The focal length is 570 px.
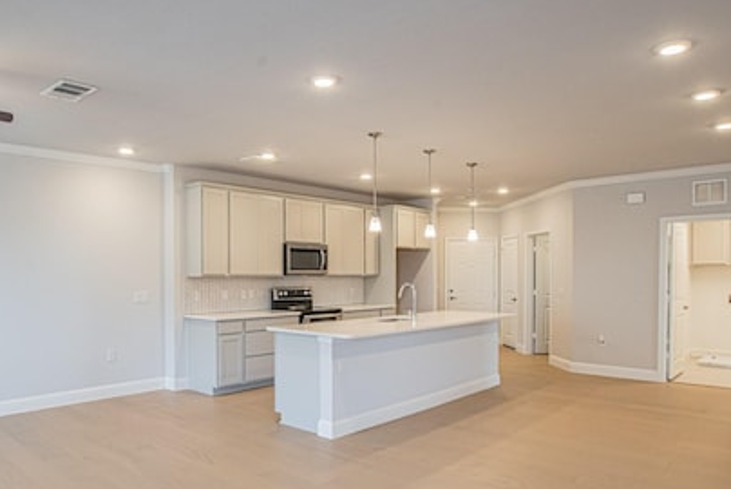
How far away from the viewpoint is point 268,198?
711 centimetres

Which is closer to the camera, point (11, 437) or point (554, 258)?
point (11, 437)

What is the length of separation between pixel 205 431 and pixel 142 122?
104 inches

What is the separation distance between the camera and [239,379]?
20.6 ft

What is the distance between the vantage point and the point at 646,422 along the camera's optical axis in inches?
211

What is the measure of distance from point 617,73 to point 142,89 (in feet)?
9.89

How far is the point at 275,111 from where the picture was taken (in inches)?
171

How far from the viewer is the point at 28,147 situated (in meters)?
5.42

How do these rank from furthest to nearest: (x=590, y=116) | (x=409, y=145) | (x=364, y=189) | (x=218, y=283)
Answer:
(x=364, y=189), (x=218, y=283), (x=409, y=145), (x=590, y=116)

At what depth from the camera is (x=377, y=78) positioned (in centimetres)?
369

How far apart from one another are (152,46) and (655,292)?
654 cm

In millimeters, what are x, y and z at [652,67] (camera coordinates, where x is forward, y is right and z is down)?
(3628, 1675, -1030)

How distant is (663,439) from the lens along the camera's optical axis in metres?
4.86

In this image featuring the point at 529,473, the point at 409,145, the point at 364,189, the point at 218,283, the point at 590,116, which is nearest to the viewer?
the point at 529,473

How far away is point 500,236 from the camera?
35.0 ft

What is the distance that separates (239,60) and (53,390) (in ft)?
13.6

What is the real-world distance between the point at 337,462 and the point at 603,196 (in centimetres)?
543

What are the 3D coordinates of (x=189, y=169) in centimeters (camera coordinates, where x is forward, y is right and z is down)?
(661, -208, -87)

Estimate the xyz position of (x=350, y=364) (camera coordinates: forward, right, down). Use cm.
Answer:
(482, -14, 103)

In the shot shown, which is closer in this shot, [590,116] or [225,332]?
[590,116]

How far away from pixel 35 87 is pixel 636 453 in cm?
503

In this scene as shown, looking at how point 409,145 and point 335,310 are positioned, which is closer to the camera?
point 409,145

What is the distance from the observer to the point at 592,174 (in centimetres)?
747
